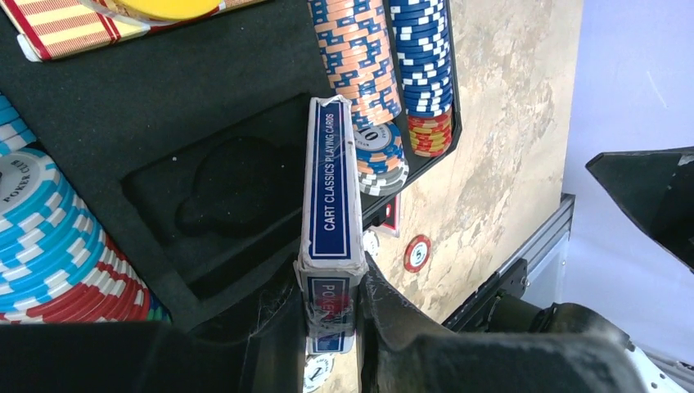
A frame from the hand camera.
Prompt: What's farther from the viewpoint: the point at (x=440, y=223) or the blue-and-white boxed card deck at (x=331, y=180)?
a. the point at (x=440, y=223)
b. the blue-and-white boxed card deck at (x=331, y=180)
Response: a

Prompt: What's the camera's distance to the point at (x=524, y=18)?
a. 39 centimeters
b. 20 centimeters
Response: a

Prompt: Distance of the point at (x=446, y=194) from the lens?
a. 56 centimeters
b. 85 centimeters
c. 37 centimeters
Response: c

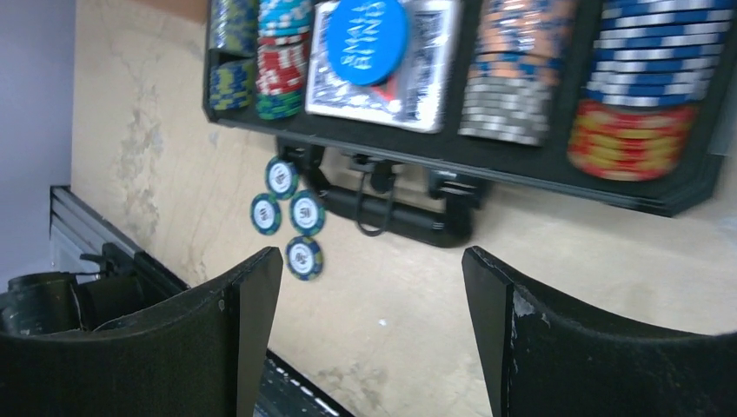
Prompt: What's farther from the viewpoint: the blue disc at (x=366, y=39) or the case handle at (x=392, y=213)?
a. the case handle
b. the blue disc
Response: a

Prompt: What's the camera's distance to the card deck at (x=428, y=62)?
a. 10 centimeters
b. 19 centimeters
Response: b

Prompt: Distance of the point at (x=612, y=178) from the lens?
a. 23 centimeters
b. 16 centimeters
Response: b

